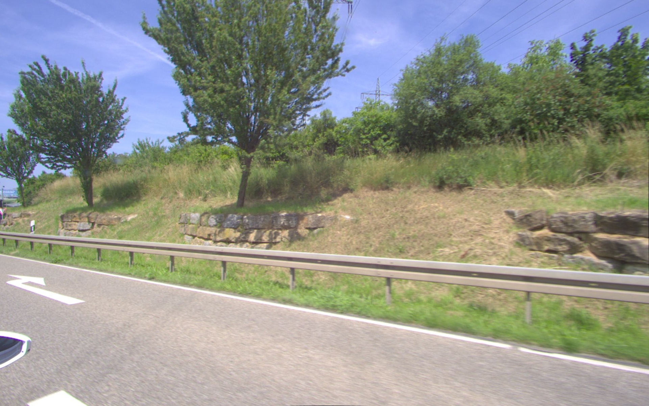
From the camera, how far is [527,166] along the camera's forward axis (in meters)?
8.47

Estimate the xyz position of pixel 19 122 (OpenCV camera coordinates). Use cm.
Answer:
(-1378, -376, 1498)

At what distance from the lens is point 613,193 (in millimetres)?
7410

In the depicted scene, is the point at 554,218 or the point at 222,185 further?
the point at 222,185

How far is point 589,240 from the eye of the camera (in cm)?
599

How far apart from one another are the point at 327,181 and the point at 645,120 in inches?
363

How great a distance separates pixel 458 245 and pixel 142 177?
18920 mm

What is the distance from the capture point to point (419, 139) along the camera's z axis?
477 inches

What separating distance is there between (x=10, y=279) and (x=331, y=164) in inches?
372

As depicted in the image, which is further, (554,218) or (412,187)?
(412,187)

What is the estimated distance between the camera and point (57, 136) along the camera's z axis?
15.1 meters

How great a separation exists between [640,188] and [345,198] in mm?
7331

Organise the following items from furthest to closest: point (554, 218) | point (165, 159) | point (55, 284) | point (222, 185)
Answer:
point (165, 159) → point (222, 185) → point (55, 284) → point (554, 218)

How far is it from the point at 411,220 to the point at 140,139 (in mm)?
23689

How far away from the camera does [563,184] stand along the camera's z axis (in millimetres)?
8232

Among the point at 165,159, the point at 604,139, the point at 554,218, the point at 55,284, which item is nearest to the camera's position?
the point at 554,218

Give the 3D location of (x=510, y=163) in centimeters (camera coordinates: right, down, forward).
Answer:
(522, -123, 931)

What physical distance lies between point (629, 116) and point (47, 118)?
833 inches

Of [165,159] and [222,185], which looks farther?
[165,159]

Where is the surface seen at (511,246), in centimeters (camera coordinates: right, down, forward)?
(389, 75, 693)

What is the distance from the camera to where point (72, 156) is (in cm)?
1710

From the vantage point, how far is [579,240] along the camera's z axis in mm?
6123

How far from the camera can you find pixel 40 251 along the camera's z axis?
13.2 m
